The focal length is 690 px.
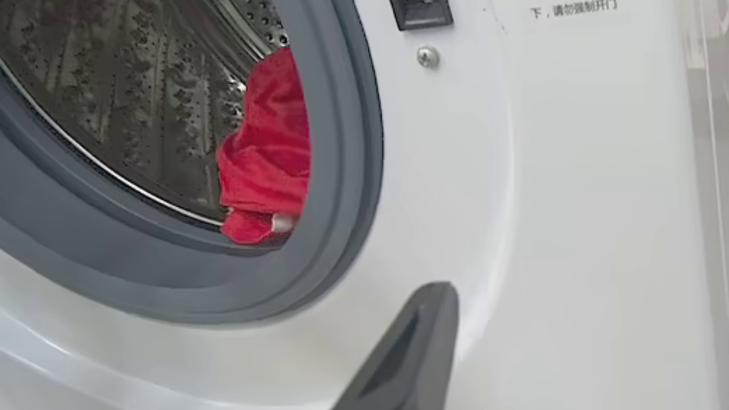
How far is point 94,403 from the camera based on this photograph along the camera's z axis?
497mm

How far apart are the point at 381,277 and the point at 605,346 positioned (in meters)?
0.11

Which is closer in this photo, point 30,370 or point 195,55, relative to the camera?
point 30,370

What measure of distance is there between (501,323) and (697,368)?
84 mm

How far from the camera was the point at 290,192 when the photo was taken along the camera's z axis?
1.368ft

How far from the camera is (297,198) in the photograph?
1.372 ft

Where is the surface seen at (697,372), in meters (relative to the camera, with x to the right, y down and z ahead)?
(0.132, 0.070, 0.257)

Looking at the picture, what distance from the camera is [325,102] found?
28.3 cm

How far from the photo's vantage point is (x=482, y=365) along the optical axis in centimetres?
31.3

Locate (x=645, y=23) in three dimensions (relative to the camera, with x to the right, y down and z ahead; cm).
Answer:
(8.1, -5.4, 18.9)

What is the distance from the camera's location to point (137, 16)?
645 millimetres

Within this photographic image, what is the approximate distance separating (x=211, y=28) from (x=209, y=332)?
356 mm

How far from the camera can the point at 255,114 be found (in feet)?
1.50

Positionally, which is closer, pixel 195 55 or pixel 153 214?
pixel 153 214

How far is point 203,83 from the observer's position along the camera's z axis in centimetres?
66.6

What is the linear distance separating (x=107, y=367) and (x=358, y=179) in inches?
10.54

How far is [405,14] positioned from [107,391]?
34.7cm

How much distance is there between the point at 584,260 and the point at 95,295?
30.2cm

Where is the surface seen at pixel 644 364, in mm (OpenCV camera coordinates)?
(113, 67, 267)

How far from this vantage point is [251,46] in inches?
27.71
